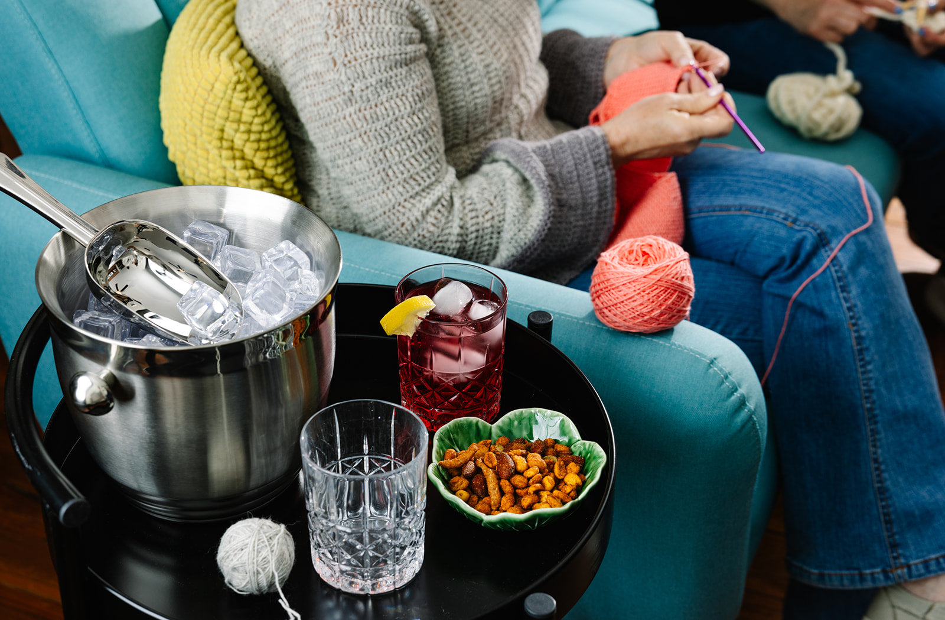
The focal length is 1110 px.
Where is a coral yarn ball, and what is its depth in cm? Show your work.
Pixel: (642, 285)
Edges: (590, 299), (692, 271)
Size in the image = √((692 - 590)² + (299 - 271)²) = 106 px
Real size ≈ 8.3 cm
Distance = focal length × real size / size in the image = 1110 × 8.3 / 106 = 86.9 cm
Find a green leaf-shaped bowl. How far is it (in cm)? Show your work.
Pixel: (515, 429)
Edges: (430, 463), (606, 459)
Size in the image = √((606 - 430)² + (463 - 459)²) = 176 px
Real size ≈ 12.7 cm
Distance = focal length × real size / size in the image = 1110 × 12.7 / 176 = 80.1 cm
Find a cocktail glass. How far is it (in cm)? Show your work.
Pixel: (453, 344)
Edges: (444, 424), (461, 263)
Size in the image = √((461 - 444)² + (424 - 263)²) = 162 px
Real size ≈ 12.3 cm
Distance = focal length × real size / size in the image = 1110 × 12.3 / 162 = 84.3 cm
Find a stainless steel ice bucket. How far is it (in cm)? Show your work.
Pixel: (201, 389)
Edges: (181, 517), (217, 188)
Size in the image = √((217 - 181)² + (517 - 188)²) = 331 px
Real size ≈ 20.9 cm
Distance = focal length × real size / size in the image = 1110 × 20.9 / 331 = 70.1 cm
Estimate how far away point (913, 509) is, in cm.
107.1
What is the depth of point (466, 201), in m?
1.074
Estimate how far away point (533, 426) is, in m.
0.812
